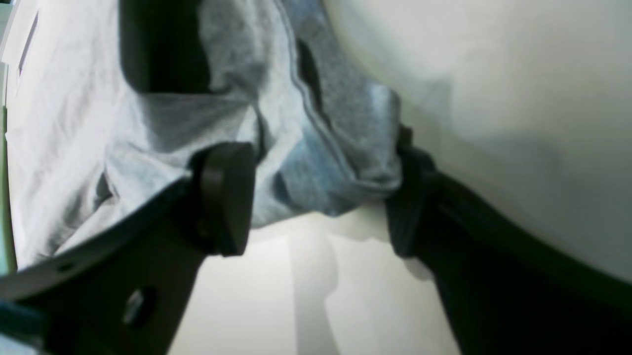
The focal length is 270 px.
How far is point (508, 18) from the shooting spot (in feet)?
0.313

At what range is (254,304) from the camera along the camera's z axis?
17.4 cm

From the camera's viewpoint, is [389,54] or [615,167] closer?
[615,167]

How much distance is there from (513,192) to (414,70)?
6.1 cm

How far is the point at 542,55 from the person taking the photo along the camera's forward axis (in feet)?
0.300

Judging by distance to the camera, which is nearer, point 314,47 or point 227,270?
point 314,47

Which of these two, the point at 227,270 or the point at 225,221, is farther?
the point at 227,270

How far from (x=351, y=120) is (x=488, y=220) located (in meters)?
0.061

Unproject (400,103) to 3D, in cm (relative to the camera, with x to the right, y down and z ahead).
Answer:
(3.5, -3.1, 11.2)

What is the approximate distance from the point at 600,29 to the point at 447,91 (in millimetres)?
46

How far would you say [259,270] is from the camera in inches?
6.66

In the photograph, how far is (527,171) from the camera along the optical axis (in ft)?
0.315

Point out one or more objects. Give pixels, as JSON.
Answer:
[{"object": "t-shirt", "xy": [320, 162]}]

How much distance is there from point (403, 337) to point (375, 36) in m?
0.137

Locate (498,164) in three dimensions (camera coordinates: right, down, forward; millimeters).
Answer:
(68, -5, 100)

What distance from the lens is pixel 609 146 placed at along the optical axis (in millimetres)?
84

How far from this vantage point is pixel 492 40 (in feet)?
0.323

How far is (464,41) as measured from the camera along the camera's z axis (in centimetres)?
10.3
